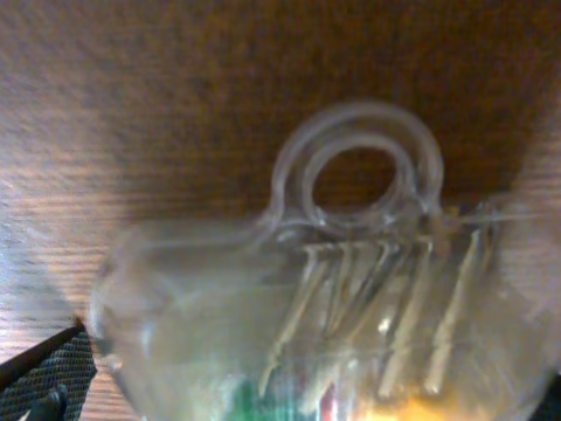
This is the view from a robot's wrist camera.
<question>how far past the surface at x=399, y=77 is the surface at x=11, y=344, depth-wise
A: 70 mm
B: 152 mm
C: 32 mm
D: 332 mm</question>
<answer>C: 32 mm</answer>
<question>Guess how far the surface at x=325, y=177 is from the lens.
A: 74 mm
B: 105 mm</question>
<answer>A: 74 mm</answer>
<question>Give the 3D distance separating the surface at x=399, y=77 and the surface at x=248, y=163.
A: 19 mm
B: 49 mm
C: 12 mm
D: 30 mm</question>
<answer>D: 30 mm</answer>
